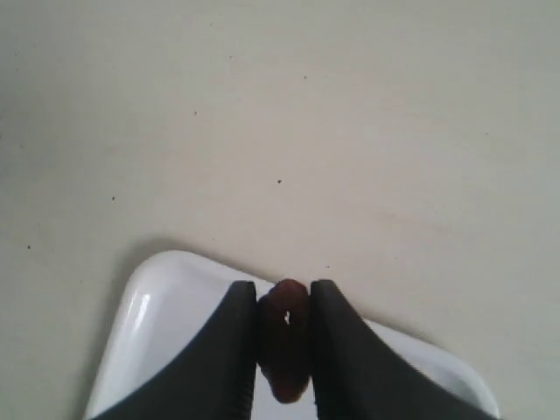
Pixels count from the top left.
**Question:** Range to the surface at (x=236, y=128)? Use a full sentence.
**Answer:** The surface at (x=236, y=128) has a depth from the camera of 25.0 cm.

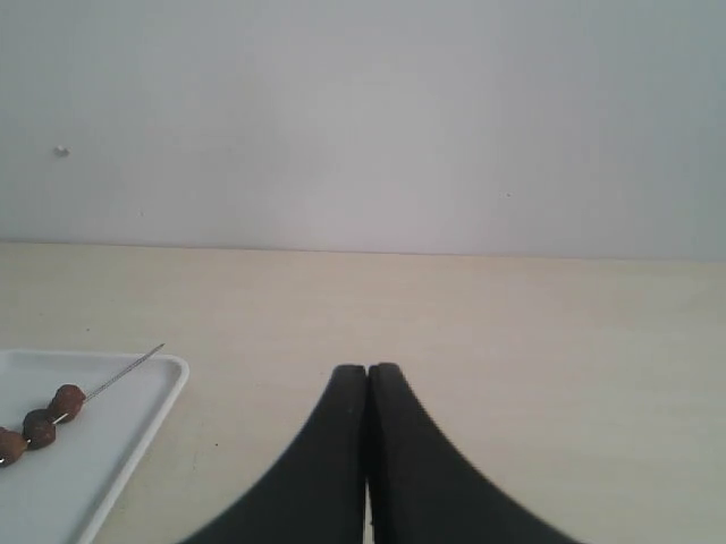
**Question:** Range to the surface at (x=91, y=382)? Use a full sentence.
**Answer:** The surface at (x=91, y=382) has a depth from the camera of 47.2 cm.

